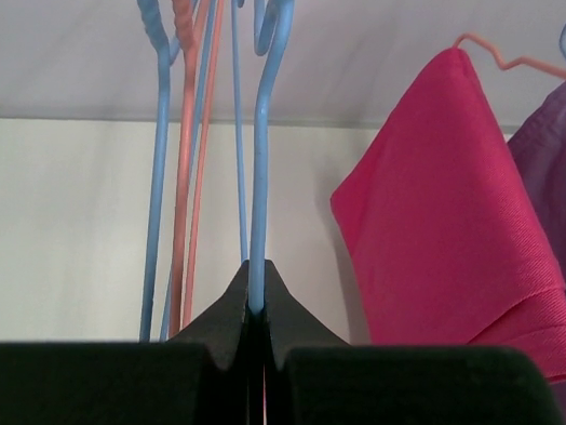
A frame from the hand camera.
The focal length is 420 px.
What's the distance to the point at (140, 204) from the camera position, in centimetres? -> ~56 centimetres.
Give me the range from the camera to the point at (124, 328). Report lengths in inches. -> ~19 inches.
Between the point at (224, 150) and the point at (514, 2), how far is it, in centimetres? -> ~41 centimetres.
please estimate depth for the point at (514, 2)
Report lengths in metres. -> ~0.52 metres.
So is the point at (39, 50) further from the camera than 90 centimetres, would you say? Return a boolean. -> False
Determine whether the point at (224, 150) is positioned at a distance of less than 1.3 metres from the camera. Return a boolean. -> True
